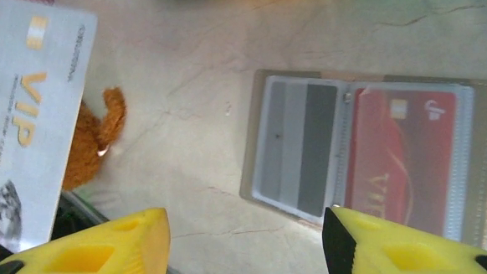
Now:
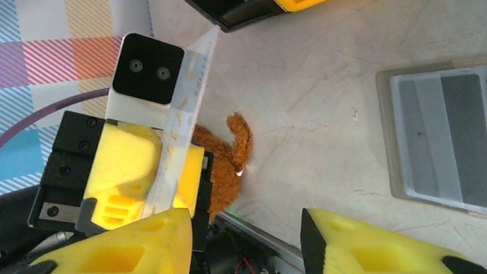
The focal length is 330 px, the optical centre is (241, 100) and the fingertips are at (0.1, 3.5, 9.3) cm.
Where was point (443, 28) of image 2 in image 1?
[322, 41]
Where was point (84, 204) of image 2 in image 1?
out of view
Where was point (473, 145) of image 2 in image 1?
[317, 155]
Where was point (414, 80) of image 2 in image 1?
[286, 83]
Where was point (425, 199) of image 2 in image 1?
[267, 202]
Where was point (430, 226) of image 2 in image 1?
[265, 231]
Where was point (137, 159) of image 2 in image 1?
out of view
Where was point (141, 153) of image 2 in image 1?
out of view
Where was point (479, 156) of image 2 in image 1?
[320, 166]
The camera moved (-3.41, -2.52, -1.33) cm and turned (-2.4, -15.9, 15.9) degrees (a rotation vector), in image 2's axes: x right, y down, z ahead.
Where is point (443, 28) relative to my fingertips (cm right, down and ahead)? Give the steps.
Same point in image 1: (322, 41)
Lens distortion: small
Corrected for the turn = (322, 41) rotated by (2.4, 15.9, -15.9) degrees = (404, -17)
Disparity in y = -17 - 28 = -45 px
Pixels from centre = -17 - 100 = -117 px
Depth = (focal length · move down - pixels from centre · move ahead) / disparity = (330 · (-2.52) - (-117) · (-1.33)) / (-45) = (-831.6 - 155.61) / (-45) = -987.21 / (-45) = 21.9 cm
Right of the camera ≈ 13.6 cm
Down from the camera ≈ -4.9 cm
From the fingertips = (right, down, depth) - fingertips = (13.6, -4.9, 21.9) - (0.1, 3.5, 9.3) = (13.5, -8.4, 12.6) cm
Between the fingers? no
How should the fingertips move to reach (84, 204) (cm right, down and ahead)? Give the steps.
Same point in image 1: out of view, so can't triangulate
Depth ≈ 14.0 cm
Right of the camera = (x - centre x) · depth / focal length = (84 - 241) · 14.0 / 330 = -6.7 cm
Down from the camera = (y - centre y) · depth / focal length = (204 - 100) · 14.0 / 330 = 4.4 cm
From the fingertips = (right, down, depth) - fingertips = (-6.7, 4.4, 14.0) - (0.1, 3.5, 9.3) = (-6.8, 0.9, 4.7) cm
Between the fingers? no
